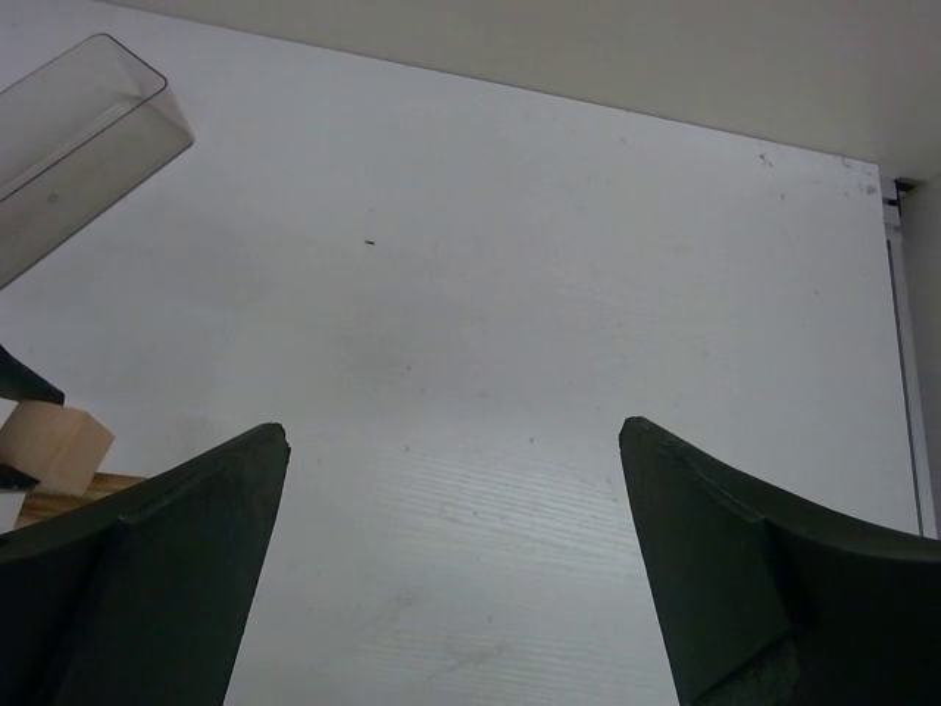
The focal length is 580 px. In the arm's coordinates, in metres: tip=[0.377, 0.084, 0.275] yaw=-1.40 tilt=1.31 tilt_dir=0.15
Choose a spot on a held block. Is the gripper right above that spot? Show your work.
Held block: at (56, 446)
Spot straight below the gripper: (434, 550)
Offset right in the picture ≈ -0.160 m
Offset up in the picture ≈ 0.023 m
Picture right, in the arm's axes = (cos(yaw), sin(yaw)) = (cos(-1.40), sin(-1.40)) = (0.170, -0.985)
Picture up, in the arm's axes = (-sin(yaw), cos(yaw)) = (0.985, 0.170)
Move = offset right × picture right + offset up × picture up = -0.160 × (0.170, -0.985) + 0.023 × (0.985, 0.170) = (-0.005, 0.162) m
Goal = tip + move = (0.377, 0.084) + (-0.005, 0.162) = (0.372, 0.246) m
Distance to move = √((-0.005)² + 0.162²) = 0.162 m
Lined up (within 0.02 m)? 0.162 ≥ 0.02, so no
